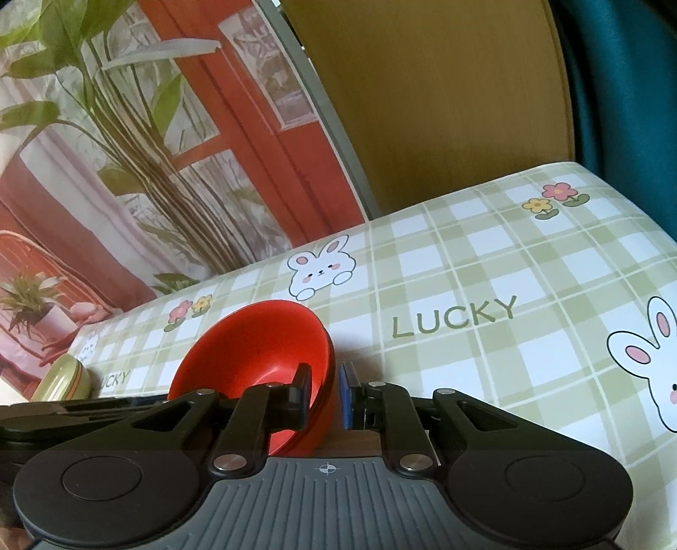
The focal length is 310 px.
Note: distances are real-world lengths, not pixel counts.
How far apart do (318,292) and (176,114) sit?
0.27m

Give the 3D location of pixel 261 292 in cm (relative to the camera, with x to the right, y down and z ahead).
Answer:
(-6.9, -0.2, 34.5)

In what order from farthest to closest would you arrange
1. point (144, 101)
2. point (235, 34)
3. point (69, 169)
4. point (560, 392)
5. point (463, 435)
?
1. point (69, 169)
2. point (144, 101)
3. point (235, 34)
4. point (560, 392)
5. point (463, 435)

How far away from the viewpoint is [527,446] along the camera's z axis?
5.4 centimetres

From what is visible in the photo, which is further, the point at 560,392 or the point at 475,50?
the point at 475,50

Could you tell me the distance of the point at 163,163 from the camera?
13.43 inches

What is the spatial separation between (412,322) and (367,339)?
3.6cm

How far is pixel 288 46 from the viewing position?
25.5 centimetres

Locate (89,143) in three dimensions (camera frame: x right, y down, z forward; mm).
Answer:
(-313, -202, 300)

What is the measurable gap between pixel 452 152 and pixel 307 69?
8.46 inches

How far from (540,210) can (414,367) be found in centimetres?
20.4

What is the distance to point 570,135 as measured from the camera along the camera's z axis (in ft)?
0.91

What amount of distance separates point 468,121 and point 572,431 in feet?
1.19

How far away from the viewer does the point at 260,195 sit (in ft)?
1.23

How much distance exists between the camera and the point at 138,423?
2.58 inches

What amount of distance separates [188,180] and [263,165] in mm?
105

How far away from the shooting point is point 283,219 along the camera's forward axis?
1.320 ft

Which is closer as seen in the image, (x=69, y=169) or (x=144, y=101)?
(x=144, y=101)

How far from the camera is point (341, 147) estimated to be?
1.111 ft

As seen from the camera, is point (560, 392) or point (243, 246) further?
point (243, 246)

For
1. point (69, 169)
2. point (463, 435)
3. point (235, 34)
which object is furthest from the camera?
point (69, 169)

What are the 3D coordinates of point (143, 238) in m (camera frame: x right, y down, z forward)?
(-0.279, -0.086, 0.428)

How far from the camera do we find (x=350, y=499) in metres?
0.05
